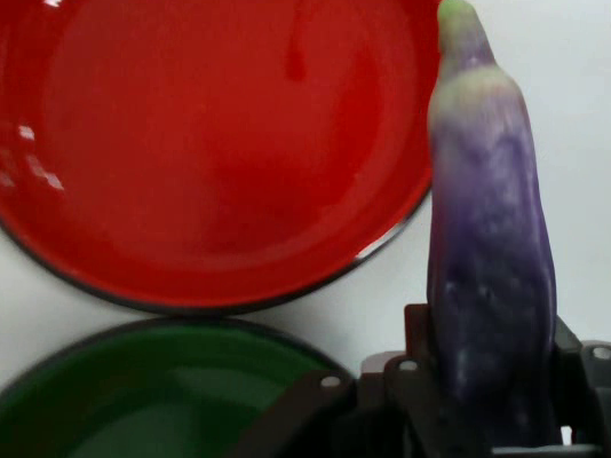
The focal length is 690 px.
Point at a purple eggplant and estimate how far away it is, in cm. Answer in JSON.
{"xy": [492, 293], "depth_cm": 15.7}
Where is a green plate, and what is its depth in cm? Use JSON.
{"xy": [128, 413], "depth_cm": 32.1}
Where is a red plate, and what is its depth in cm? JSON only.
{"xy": [214, 145], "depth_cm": 34.1}
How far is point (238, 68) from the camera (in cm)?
34.9
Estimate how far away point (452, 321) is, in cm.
16.0
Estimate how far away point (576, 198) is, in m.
0.360
